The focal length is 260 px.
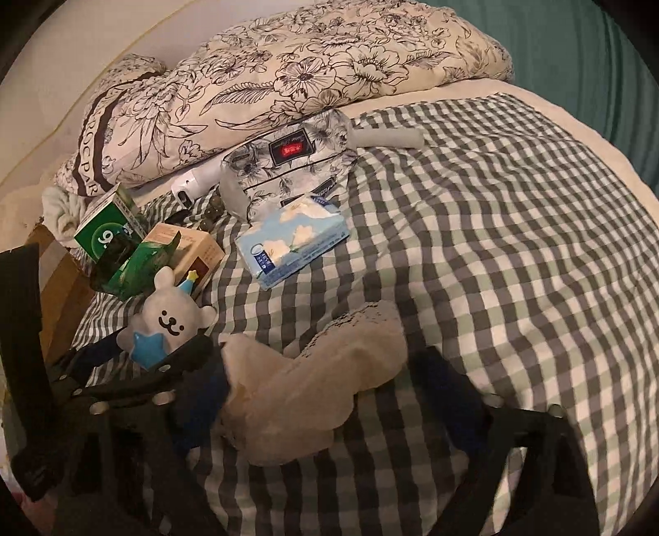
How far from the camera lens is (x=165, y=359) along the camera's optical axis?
0.369ft

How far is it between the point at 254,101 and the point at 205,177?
16.7 cm

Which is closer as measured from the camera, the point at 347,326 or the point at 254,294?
the point at 347,326

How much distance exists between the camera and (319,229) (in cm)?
16.8

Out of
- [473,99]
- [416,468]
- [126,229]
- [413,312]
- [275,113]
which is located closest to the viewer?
[416,468]

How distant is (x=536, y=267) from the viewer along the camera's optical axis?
118mm

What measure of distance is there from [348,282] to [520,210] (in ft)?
0.461

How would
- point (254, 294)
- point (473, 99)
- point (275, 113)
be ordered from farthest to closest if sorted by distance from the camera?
point (275, 113) > point (473, 99) > point (254, 294)

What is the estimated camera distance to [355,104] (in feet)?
1.249

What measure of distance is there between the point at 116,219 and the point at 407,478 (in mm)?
352

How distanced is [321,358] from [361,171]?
0.596ft

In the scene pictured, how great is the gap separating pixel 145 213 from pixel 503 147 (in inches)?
19.76

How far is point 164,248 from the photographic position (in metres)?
0.163

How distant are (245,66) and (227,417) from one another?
49.6 cm

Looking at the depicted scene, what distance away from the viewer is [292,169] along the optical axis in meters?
0.212

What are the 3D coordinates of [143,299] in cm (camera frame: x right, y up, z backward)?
(-18.6, -3.0, -20.5)

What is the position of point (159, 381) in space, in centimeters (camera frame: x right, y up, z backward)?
(-8.3, -5.5, -9.5)

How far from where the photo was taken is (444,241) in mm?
148

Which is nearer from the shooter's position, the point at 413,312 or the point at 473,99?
the point at 413,312

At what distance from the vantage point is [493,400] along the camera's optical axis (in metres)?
0.086

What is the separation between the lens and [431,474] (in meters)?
0.078

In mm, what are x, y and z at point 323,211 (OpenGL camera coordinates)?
(-4, 40, -176)

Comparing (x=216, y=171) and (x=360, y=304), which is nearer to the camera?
(x=360, y=304)
